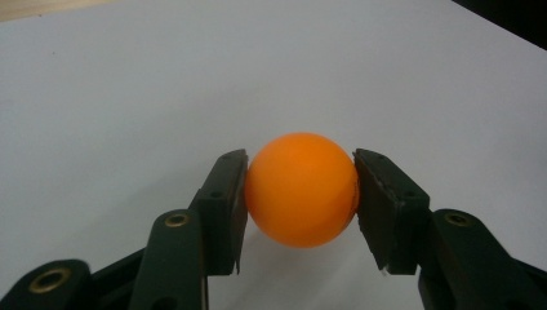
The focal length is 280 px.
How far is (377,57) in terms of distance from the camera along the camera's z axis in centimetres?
24.5

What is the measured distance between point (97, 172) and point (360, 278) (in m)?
0.144

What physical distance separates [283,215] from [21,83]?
192 millimetres

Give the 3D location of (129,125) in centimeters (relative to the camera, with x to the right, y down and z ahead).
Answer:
(-8.5, -1.7, 16.4)

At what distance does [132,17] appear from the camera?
0.732ft

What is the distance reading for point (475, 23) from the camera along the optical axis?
312 millimetres

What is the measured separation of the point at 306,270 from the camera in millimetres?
133

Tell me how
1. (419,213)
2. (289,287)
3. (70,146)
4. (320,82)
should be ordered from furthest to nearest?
(320,82)
(70,146)
(289,287)
(419,213)

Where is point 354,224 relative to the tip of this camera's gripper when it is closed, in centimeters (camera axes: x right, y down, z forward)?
(3.3, 2.9, 3.5)

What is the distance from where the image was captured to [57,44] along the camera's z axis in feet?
0.632

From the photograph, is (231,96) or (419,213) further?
(231,96)

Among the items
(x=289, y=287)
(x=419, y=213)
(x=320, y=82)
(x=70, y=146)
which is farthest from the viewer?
(x=320, y=82)

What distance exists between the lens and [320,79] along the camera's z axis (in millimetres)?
216

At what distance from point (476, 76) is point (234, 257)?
0.281 m

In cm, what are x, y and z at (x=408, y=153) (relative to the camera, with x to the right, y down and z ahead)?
(9.0, -0.1, 18.7)

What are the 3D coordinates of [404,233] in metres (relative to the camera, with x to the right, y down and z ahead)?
(0.033, 0.019, 0.070)

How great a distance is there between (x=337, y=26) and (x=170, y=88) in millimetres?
169

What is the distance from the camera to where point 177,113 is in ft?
0.575

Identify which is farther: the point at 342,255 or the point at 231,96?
the point at 231,96

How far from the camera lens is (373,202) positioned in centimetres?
8.0

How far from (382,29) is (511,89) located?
0.127 meters

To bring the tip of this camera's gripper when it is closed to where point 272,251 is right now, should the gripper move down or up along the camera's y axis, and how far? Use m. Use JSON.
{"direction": "down", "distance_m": 0.039}

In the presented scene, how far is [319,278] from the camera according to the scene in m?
0.132

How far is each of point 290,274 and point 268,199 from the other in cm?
7.0

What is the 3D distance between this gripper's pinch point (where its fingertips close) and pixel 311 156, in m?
0.041

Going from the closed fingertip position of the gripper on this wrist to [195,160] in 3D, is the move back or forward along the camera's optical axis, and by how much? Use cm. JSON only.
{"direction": "forward", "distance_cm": 4.5}
